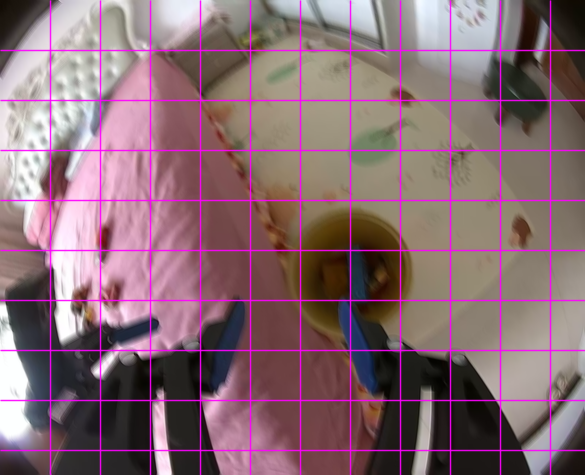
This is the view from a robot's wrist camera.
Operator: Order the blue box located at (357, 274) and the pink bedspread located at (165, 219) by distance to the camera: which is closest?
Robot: The pink bedspread.
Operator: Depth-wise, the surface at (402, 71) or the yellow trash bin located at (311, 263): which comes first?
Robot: The yellow trash bin located at (311, 263).
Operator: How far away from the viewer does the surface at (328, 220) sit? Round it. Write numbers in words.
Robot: Twenty inches.
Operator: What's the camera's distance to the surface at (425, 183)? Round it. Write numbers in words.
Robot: Twenty-seven inches.
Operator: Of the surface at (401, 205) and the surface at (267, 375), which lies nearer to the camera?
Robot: The surface at (267, 375).
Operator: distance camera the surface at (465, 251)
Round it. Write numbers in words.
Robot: Twenty-four inches.
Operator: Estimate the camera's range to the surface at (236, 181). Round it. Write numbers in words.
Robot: Twenty-three inches.
